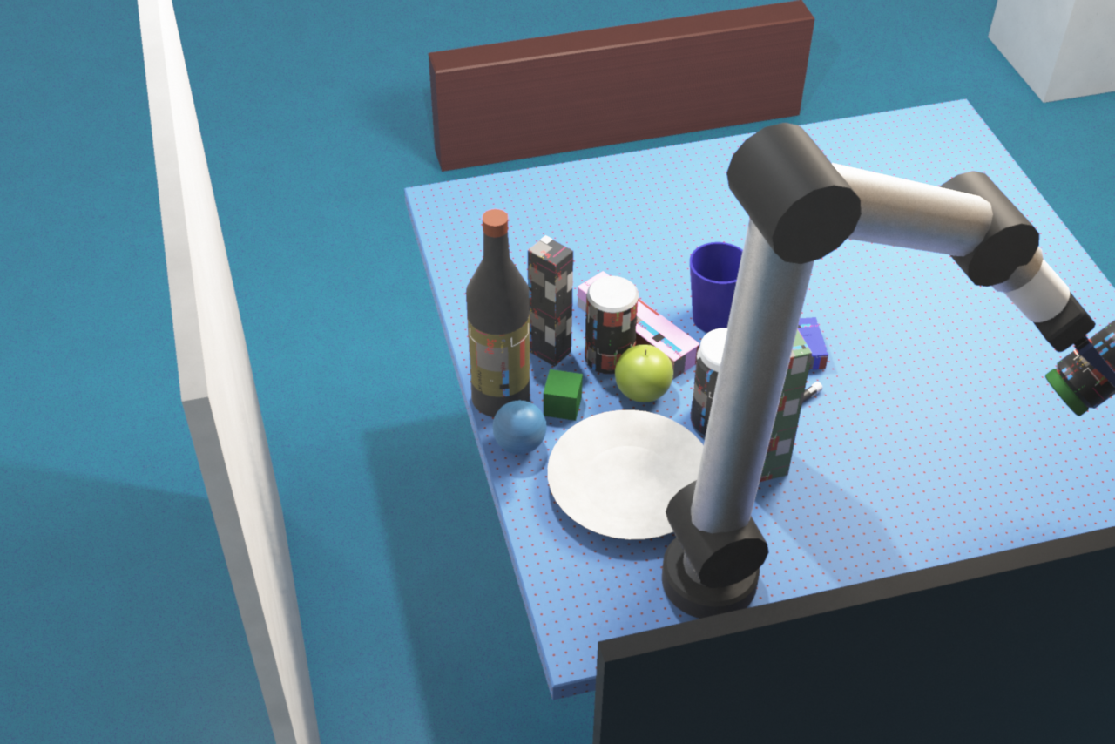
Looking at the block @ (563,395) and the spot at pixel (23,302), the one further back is the spot at pixel (23,302).
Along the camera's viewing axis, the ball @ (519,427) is 1.7 m out.
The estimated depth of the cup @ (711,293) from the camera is 1.8 m.
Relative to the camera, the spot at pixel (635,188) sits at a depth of 2.1 m.
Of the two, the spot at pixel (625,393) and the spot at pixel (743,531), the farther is the spot at pixel (625,393).
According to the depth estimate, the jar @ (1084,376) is 1.6 m from the camera.
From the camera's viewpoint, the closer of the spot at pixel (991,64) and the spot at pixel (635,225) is the spot at pixel (635,225).
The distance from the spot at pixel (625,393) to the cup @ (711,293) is 0.2 m.
